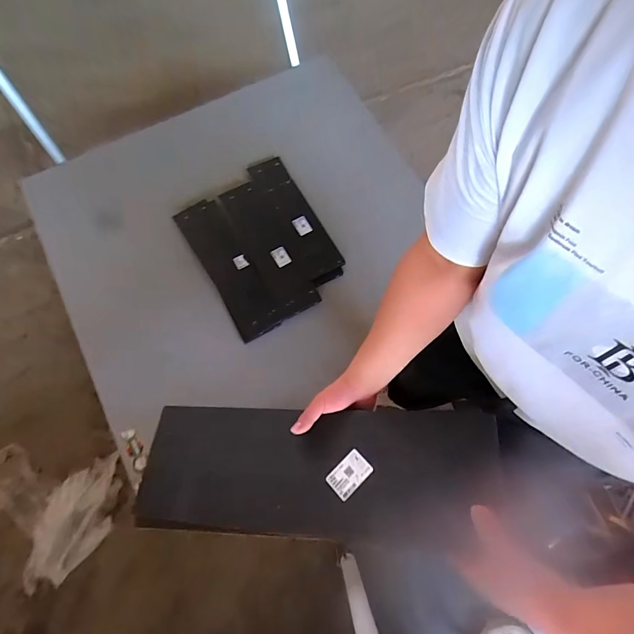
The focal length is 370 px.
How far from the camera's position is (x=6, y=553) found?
1.335 metres

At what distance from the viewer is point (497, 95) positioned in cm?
24.7

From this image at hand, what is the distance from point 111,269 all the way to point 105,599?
1075mm

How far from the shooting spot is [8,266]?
1.739 metres

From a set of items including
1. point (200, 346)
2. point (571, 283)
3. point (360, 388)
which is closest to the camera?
point (571, 283)

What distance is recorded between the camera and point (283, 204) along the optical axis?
3.903 feet

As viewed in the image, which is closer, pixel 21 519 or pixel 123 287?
pixel 123 287

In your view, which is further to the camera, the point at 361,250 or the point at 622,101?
the point at 361,250

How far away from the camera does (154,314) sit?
47.67 inches

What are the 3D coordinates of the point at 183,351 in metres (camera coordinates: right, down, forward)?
(-0.475, 0.124, 1.310)

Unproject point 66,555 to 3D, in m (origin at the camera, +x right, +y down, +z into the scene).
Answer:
(-0.827, 0.787, 1.210)

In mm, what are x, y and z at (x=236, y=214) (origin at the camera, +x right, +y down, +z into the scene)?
(-262, -333, 1191)

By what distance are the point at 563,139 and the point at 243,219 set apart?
3.491ft

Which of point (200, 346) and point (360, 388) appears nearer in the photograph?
point (360, 388)

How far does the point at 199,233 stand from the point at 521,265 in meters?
1.024

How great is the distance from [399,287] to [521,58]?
12.22 inches

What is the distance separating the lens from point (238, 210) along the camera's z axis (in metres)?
1.204

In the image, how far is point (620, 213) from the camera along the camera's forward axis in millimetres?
195

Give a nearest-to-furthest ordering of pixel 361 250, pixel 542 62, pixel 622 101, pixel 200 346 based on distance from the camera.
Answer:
pixel 622 101
pixel 542 62
pixel 361 250
pixel 200 346

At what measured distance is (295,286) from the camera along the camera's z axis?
1122mm

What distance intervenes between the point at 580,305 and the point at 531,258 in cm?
4.2

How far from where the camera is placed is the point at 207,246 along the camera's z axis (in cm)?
111.2

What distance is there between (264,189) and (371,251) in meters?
0.413
